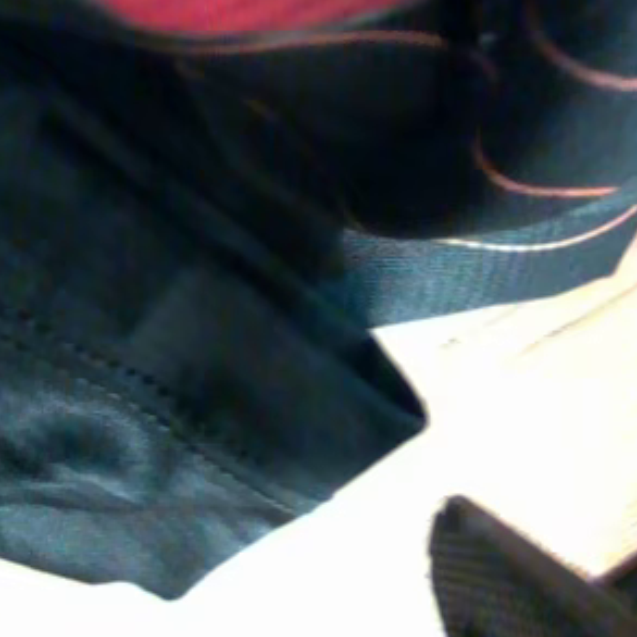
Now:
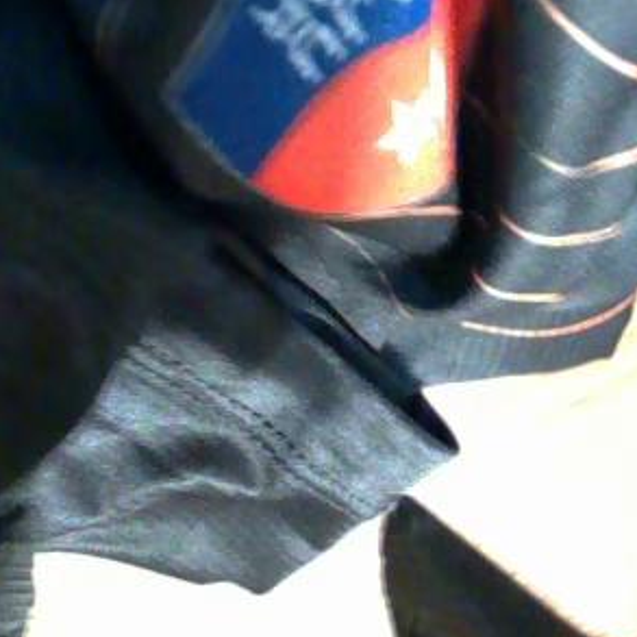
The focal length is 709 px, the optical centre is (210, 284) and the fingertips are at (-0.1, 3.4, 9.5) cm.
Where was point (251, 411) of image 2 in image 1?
[138, 377]
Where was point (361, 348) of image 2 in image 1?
[293, 282]
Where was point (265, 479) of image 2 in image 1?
[163, 465]
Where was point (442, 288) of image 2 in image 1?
[420, 180]
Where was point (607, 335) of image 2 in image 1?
[610, 249]
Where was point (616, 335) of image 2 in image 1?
[621, 249]
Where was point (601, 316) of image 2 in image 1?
[612, 227]
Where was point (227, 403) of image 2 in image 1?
[103, 368]
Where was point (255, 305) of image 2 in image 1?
[138, 228]
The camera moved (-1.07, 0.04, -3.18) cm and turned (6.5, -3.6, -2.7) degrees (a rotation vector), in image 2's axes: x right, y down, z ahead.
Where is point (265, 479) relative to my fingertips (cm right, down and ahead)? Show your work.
Same point in image 1: (163, 465)
Lens distortion: small
Corrected for the turn = (163, 465) rotated by (-6.5, 3.6, 2.7) degrees = (196, 552)
Shift in y = 552 - 479 = 73 px
Pixels from centre = 552 - 284 = 268 px
Depth = (focal length · move down - pixels from centre · move ahead) / shift = (709 · 0.04 - 268 · (-3.18)) / 73 = (28.36 - (-852.24)) / 73 = 880.6 / 73 = 12.1 cm
Right of the camera = (x - centre x) · depth / focal length = (265 - 210) · 12.1 / 709 = 0.9 cm
Down from the camera = (y - centre y) · depth / focal length = (479 - 284) · 12.1 / 709 = 3.3 cm
Offset = (right, down, depth) - fingertips = (0.9, 3.3, 12.1) - (-0.1, 3.4, 9.5) = (1.0, -0.1, 2.6) cm
Is that point where the fingertips would close? no
